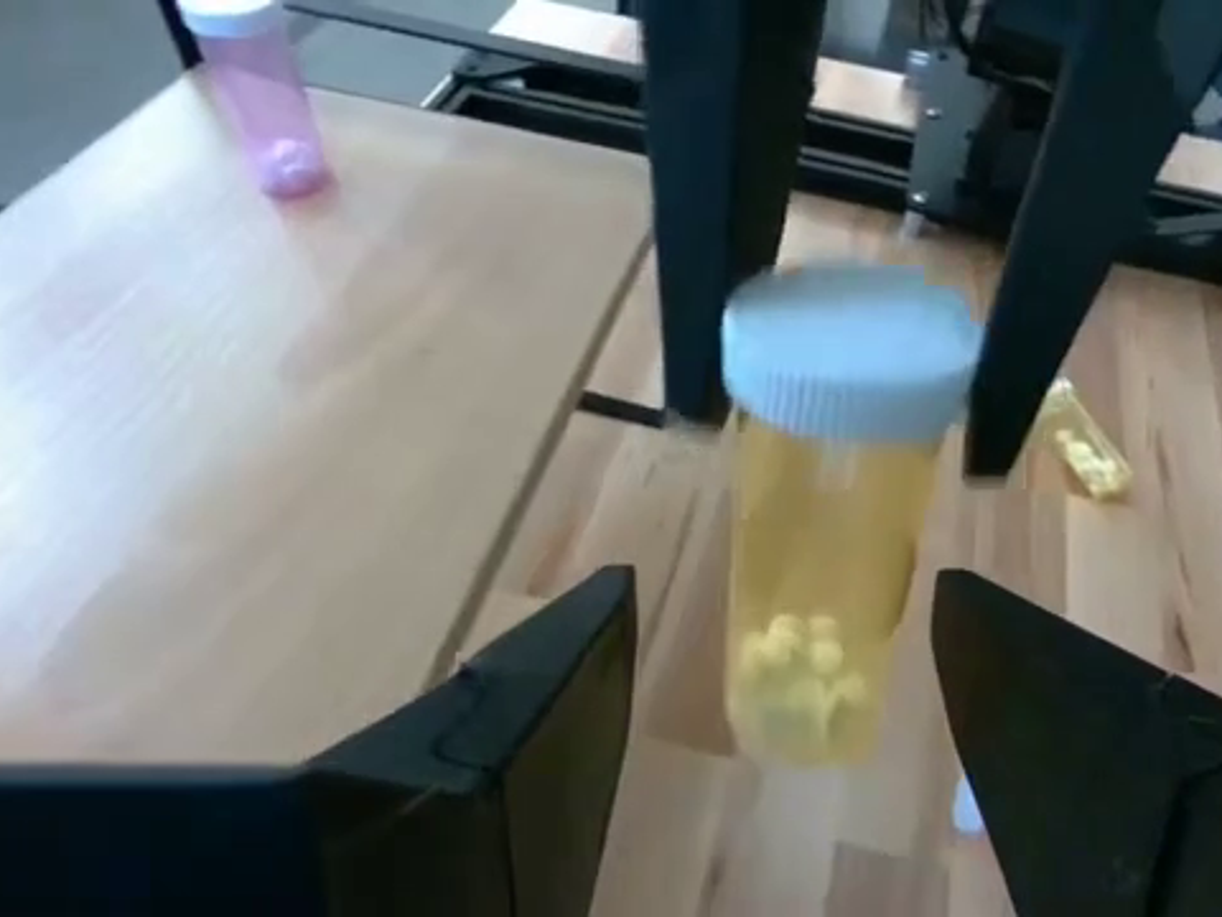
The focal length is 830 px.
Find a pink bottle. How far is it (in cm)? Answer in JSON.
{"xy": [266, 110], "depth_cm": 26.0}
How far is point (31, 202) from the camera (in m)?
0.266
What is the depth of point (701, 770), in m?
0.320
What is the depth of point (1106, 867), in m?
0.069
